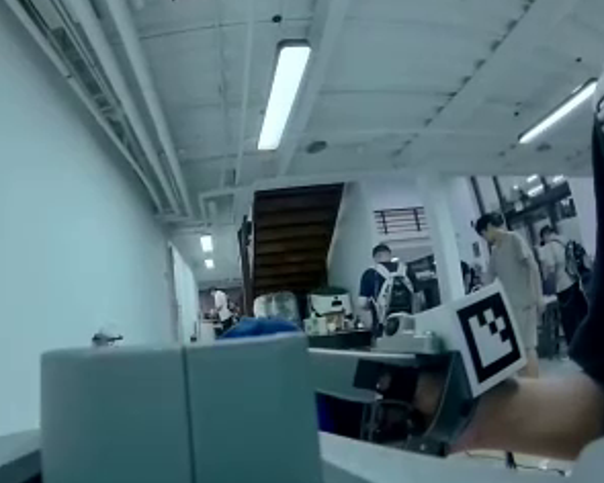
(1) distance camera point (111, 260)
(Unit: metres) Roughly is fine.
Solution: 1.9 metres
(2) How far apart are point (111, 260) and point (293, 174) in real space, point to point, in metres? Roughly is fine.
Solution: 2.7 metres
(3) Of point (293, 174) and point (121, 303), which one is farther from the camera?
Solution: Point (293, 174)
(4) Find the depth of point (302, 305). (Unit: metres) Roughly is fine.
Solution: 4.9 metres
(5) Tell me the distance from the viewpoint to point (197, 240). (Unit: metres) Roughly is fine.
Solution: 4.3 metres
(6) nearer the camera? point (15, 283) or point (324, 320)
Solution: Point (15, 283)
